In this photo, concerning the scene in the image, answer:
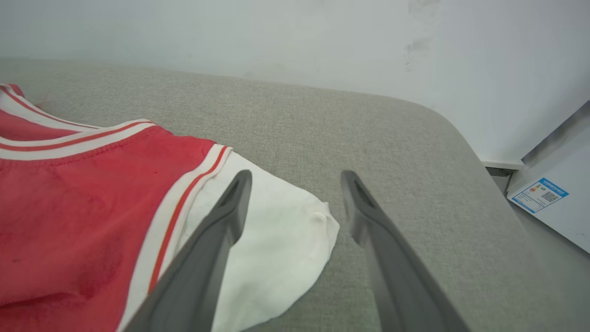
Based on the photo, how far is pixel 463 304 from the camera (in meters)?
0.153

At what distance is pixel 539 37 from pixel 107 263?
0.750 meters

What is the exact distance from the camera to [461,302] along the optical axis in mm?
153

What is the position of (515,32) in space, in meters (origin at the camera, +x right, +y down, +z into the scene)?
(0.444, -0.262, 0.425)

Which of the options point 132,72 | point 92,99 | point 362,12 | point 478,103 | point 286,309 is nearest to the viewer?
point 286,309

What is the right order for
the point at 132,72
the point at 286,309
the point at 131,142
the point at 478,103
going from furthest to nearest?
the point at 478,103, the point at 132,72, the point at 131,142, the point at 286,309

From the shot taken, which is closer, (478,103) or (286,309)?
(286,309)

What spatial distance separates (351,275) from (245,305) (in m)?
0.073

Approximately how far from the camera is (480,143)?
2.147ft

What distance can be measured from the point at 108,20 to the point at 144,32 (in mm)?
69

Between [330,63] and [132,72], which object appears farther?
[330,63]

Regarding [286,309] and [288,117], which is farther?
[288,117]

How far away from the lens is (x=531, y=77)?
0.495 m

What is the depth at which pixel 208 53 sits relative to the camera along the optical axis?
0.474 meters

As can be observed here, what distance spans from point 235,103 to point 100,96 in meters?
0.154

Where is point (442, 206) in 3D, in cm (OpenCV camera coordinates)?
(13.9, 4.1, 20.9)

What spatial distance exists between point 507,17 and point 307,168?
527mm

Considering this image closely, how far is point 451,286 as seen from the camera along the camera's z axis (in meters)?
0.160

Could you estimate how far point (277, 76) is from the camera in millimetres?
511

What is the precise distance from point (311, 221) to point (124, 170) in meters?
0.149

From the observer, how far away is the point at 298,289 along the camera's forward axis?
14.3cm

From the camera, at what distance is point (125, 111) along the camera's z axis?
0.233 metres

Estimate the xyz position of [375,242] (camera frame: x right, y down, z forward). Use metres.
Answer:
(0.026, 0.026, 0.073)
